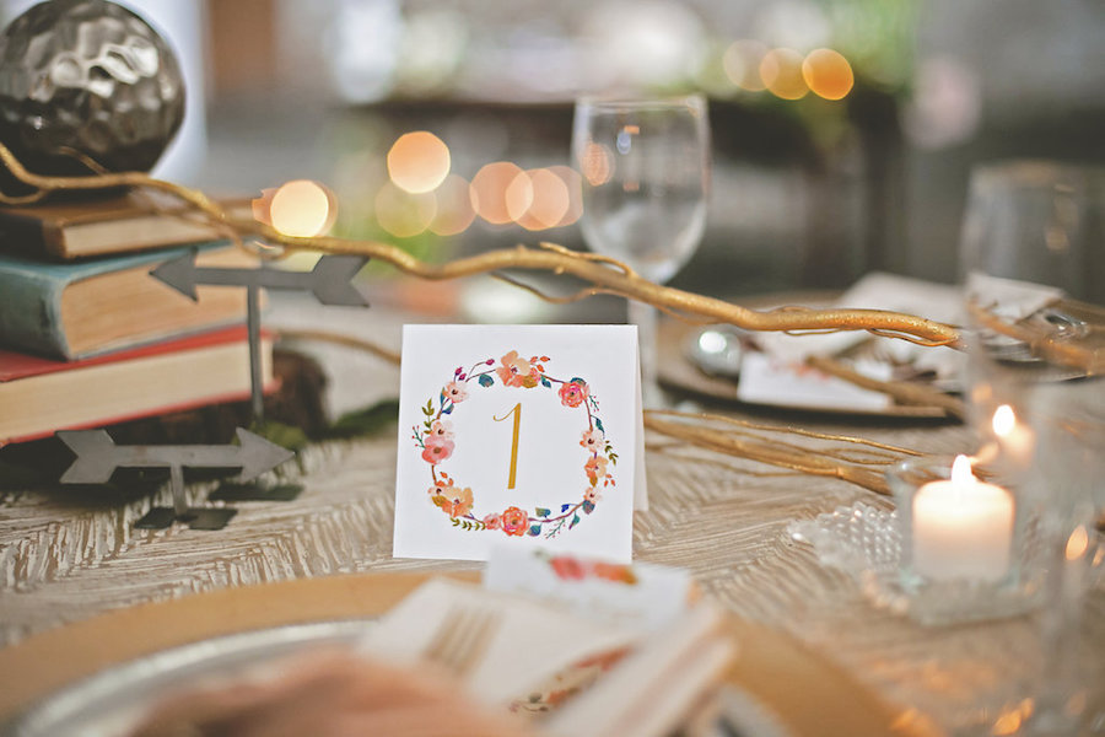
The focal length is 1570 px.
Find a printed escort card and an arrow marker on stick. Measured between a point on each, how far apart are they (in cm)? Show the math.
Printed escort card: at (518, 441), depth ≈ 72.9 cm
Arrow marker on stick: at (167, 457), depth ≈ 76.5 cm
Difference in the image plane ≈ 17.2 cm
Depth difference = 76.5 - 72.9 = 3.6 cm
Distance = √(difference in the image plane² + depth difference²) = √(17.2² + 3.6²) = 17.6 cm
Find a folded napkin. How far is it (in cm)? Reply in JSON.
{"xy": [508, 645], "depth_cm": 55.4}
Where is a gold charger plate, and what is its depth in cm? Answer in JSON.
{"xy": [726, 388], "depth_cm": 93.2}
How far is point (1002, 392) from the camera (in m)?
0.587
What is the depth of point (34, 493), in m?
0.803
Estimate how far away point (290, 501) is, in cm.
79.2
